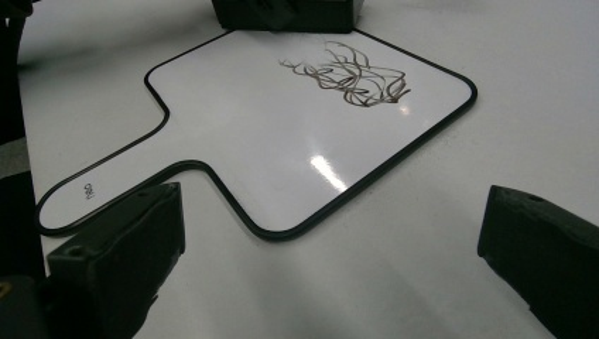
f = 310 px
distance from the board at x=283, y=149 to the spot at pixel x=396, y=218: 7.4 centimetres.
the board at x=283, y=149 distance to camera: 18.0 centimetres.
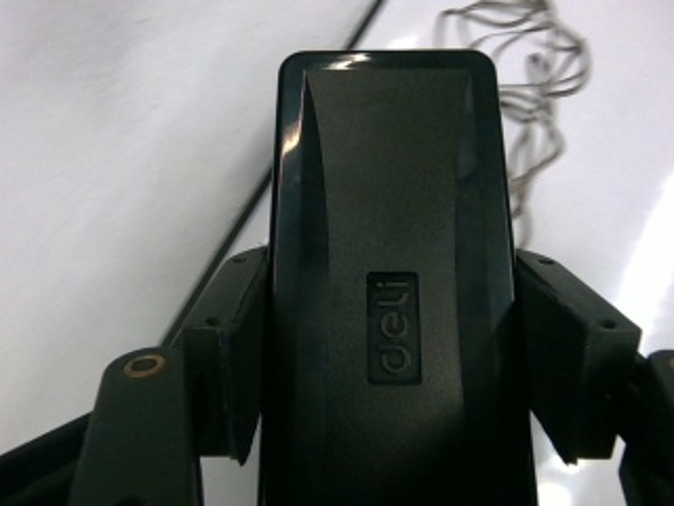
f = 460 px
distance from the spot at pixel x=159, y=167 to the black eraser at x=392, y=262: 9.6 centimetres.
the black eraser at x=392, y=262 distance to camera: 8.2 centimetres.
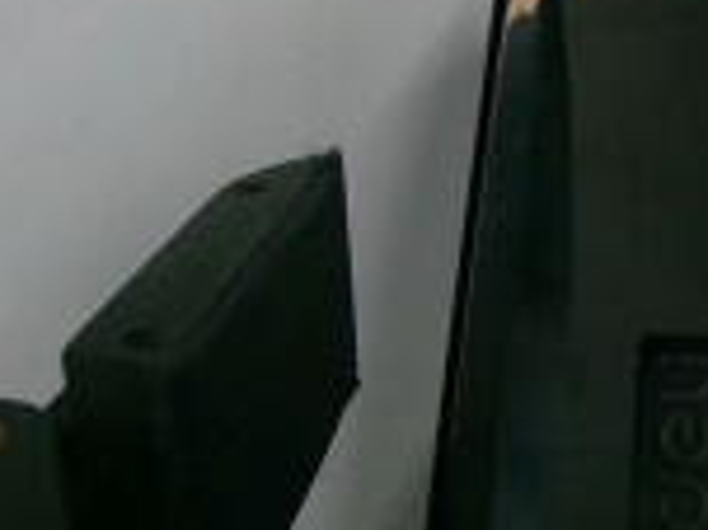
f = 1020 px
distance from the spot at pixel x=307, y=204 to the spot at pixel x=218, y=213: 0.7 centimetres.
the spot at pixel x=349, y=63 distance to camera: 15.5 centimetres.
